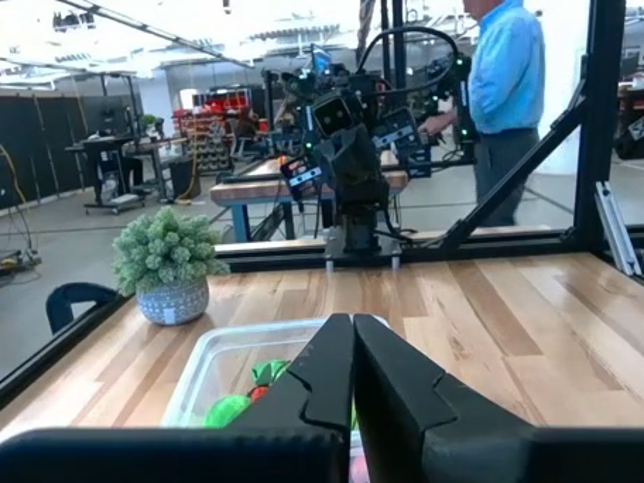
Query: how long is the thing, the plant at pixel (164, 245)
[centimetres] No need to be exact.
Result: 14
